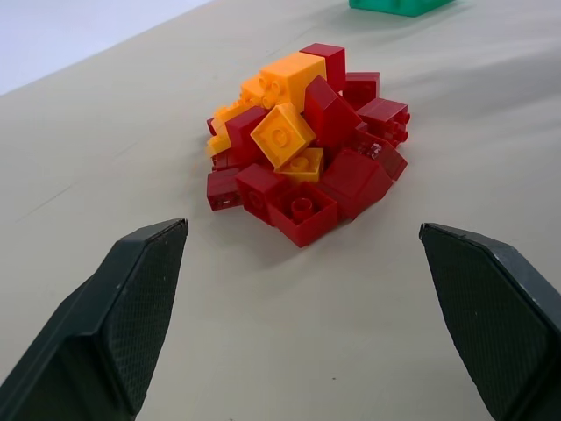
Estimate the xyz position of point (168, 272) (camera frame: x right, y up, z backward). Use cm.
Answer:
(-2.8, -1.5, -8.7)

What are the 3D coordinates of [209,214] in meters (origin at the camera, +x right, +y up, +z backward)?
(-0.050, -0.002, -0.243)

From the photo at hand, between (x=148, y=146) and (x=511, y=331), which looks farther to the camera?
(x=148, y=146)

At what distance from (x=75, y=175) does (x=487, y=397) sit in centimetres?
36.1

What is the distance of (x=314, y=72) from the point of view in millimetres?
218

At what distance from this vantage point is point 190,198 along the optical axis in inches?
10.21

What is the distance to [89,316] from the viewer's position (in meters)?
0.058

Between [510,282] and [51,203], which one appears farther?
[51,203]

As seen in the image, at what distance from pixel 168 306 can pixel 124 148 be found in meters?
0.308

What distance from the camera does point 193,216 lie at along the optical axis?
0.244 meters

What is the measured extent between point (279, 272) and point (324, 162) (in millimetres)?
77

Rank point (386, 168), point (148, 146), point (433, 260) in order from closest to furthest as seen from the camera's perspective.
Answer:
point (433, 260) → point (386, 168) → point (148, 146)

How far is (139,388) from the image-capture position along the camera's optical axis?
0.227ft

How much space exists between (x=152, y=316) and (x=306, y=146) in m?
0.158

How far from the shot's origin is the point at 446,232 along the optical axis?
91 mm

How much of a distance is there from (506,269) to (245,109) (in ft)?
0.721

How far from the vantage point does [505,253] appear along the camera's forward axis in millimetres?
72

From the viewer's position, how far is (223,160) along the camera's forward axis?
25.6cm

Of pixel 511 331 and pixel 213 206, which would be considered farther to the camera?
pixel 213 206

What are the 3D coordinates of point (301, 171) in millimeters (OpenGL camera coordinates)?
(12, 25, -212)

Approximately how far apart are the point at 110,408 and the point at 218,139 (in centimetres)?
21.7

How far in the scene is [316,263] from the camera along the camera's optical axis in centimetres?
19.8

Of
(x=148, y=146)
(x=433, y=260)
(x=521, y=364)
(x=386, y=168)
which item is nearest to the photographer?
(x=521, y=364)
